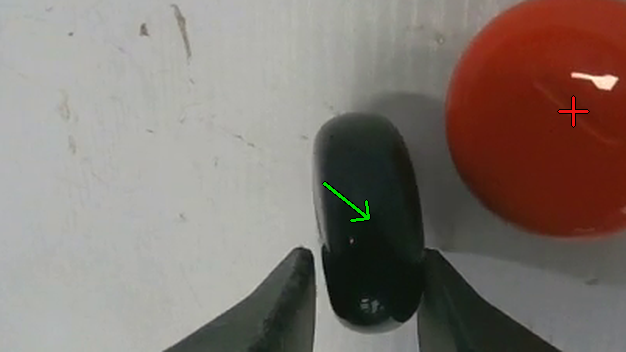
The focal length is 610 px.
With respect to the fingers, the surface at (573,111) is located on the right.
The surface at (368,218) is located 2.4 cm from the end effector's fingertips.
